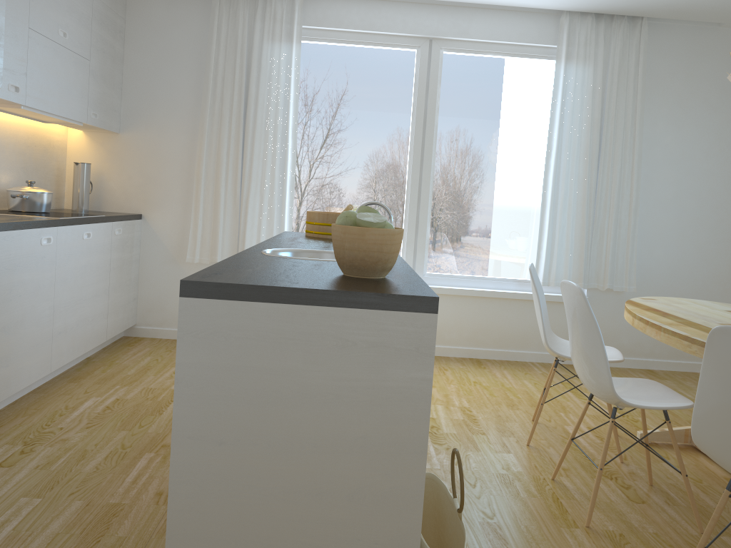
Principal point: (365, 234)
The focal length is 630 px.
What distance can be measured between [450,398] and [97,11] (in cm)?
344

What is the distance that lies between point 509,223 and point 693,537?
9.60 feet

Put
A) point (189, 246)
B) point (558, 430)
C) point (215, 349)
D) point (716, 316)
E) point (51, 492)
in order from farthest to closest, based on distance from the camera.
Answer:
1. point (189, 246)
2. point (558, 430)
3. point (716, 316)
4. point (51, 492)
5. point (215, 349)

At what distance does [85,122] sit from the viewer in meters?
4.18

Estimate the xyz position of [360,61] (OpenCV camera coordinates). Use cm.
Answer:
(-4, -134, 492)

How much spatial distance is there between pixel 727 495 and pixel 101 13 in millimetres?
4407

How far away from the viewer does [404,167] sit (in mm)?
4967

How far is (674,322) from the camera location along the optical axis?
9.10 feet

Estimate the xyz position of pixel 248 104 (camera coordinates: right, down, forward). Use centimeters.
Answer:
(-88, -97, 472)

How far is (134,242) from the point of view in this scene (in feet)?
15.5

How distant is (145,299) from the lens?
487cm

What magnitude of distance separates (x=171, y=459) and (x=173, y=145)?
145 inches

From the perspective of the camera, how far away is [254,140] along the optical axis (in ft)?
15.5

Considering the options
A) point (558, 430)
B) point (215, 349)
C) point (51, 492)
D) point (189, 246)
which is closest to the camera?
point (215, 349)

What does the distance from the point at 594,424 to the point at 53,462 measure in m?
2.75

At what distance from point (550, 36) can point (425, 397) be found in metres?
4.08

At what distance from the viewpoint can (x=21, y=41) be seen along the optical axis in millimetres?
3317

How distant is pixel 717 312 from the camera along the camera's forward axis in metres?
3.20

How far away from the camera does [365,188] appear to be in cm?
497

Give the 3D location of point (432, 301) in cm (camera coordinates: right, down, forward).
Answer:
(16, 16, 147)

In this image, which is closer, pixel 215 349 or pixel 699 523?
pixel 215 349

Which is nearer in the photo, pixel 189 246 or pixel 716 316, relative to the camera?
pixel 716 316

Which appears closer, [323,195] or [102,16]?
[102,16]
